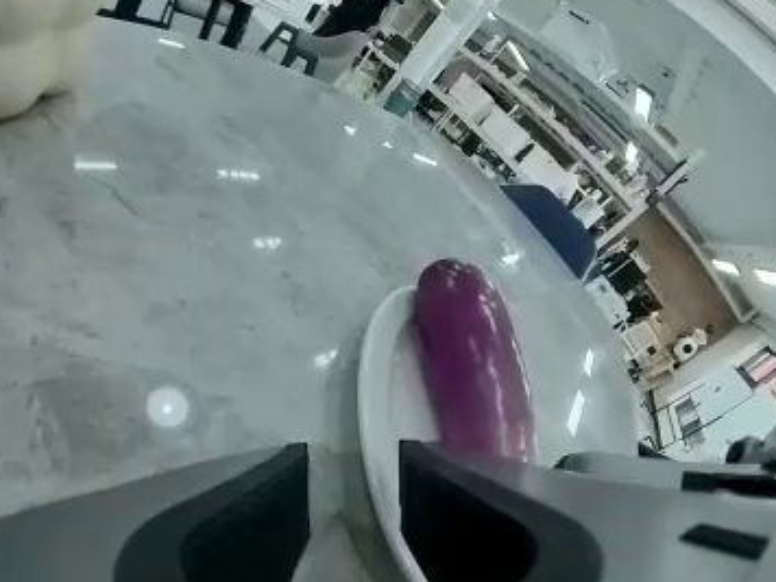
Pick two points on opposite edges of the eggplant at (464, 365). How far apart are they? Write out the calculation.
Actual span ≈ 5.3 cm
Endpoints: (424, 375), (519, 352)
Apparent span = sqrt((519 - 424)^2 + (375 - 352)^2) = 98 px
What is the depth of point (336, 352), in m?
0.159
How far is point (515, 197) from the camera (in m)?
0.891
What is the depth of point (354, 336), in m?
0.172
